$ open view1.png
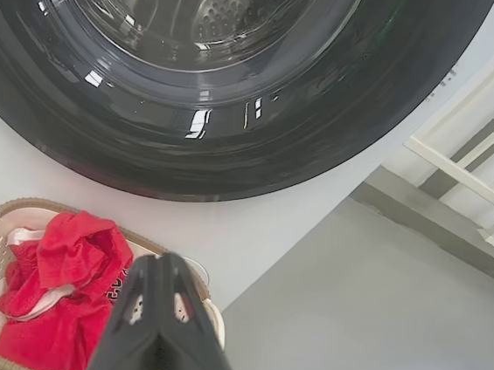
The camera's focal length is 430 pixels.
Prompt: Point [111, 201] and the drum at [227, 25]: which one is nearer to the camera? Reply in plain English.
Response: Between the drum at [227, 25] and point [111, 201], the nearer to the camera turns out to be the drum at [227, 25].

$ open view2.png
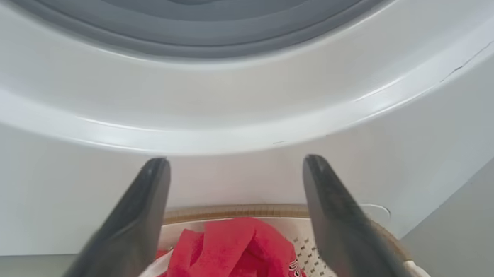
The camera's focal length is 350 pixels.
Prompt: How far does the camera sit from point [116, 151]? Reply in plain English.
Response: The depth of point [116, 151] is 268 mm.

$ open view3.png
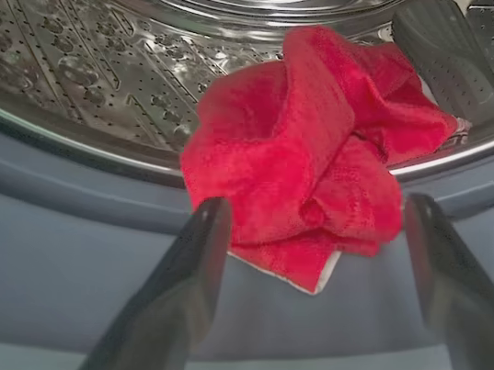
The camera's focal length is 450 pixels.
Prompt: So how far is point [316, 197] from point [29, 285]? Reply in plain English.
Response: Going straight from point [316, 197] to point [29, 285] covers 112 mm.

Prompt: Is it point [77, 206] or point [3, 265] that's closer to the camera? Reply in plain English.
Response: Out of point [77, 206] and point [3, 265], closest to the camera is point [3, 265].

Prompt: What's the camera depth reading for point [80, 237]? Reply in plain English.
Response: Point [80, 237] sits 193 mm from the camera.

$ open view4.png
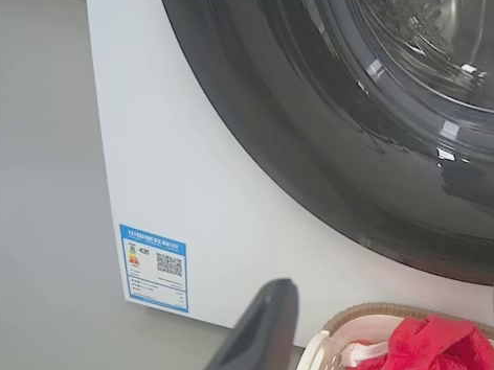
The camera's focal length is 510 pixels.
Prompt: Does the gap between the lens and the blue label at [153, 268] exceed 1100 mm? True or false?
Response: False

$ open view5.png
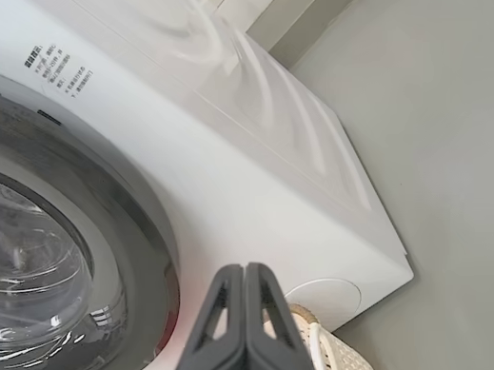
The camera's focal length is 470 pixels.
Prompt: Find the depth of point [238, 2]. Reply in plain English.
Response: Point [238, 2] appears at a camera distance of 1413 mm.

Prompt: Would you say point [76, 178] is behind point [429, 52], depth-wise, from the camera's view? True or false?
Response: False

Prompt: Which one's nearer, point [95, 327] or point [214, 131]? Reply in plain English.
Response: Between point [95, 327] and point [214, 131], the one closer to the camera is point [214, 131].

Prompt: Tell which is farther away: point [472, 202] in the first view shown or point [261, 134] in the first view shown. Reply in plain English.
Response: In terms of distance to the camera, between point [472, 202] in the first view shown and point [261, 134] in the first view shown the larger belongs to point [472, 202] in the first view shown.

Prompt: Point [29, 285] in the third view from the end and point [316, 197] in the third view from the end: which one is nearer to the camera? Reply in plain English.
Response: Comparing how far point [29, 285] in the third view from the end and point [316, 197] in the third view from the end are from the camera, the nearer is point [316, 197] in the third view from the end.

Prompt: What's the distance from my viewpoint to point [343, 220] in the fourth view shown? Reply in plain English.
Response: The picture puts point [343, 220] in the fourth view shown at a depth of 417 mm.

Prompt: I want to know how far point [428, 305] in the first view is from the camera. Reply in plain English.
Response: The distance between the camera and point [428, 305] in the first view comes out to 1351 mm.

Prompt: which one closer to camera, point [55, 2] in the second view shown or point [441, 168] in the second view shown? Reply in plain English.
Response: Measured from the camera, the closer of point [55, 2] in the second view shown and point [441, 168] in the second view shown is point [55, 2] in the second view shown.

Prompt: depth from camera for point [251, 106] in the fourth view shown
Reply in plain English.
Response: Point [251, 106] in the fourth view shown is at a depth of 397 mm.

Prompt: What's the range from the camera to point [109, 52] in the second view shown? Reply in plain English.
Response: The z-distance from the camera to point [109, 52] in the second view shown is 223 mm.

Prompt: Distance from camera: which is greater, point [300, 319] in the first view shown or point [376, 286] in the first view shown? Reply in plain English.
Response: In terms of distance to the camera, between point [300, 319] in the first view shown and point [376, 286] in the first view shown the larger belongs to point [376, 286] in the first view shown.

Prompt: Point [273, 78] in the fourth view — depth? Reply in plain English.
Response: The range from the camera to point [273, 78] in the fourth view is 383 mm.

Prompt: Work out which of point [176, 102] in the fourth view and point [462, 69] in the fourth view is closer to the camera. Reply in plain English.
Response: Between point [176, 102] in the fourth view and point [462, 69] in the fourth view, the lens is nearest to point [462, 69] in the fourth view.

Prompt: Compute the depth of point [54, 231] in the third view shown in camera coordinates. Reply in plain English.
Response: Point [54, 231] in the third view shown has a depth from the camera of 193 mm.

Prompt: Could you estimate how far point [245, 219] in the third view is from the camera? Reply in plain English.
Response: The distance between the lens and point [245, 219] in the third view is 129 mm.

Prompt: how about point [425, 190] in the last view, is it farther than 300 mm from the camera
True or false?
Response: True

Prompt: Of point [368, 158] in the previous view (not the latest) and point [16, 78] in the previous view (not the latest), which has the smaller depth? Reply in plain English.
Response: Looking at point [368, 158] in the previous view (not the latest) and point [16, 78] in the previous view (not the latest), what sits nearer the lens is point [368, 158] in the previous view (not the latest).

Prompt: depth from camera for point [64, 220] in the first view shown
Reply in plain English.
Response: The distance from the camera to point [64, 220] in the first view shown is 456 mm.

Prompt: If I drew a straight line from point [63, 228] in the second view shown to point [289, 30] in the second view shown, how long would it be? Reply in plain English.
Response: A straight line from point [63, 228] in the second view shown to point [289, 30] in the second view shown would be 309 mm long.

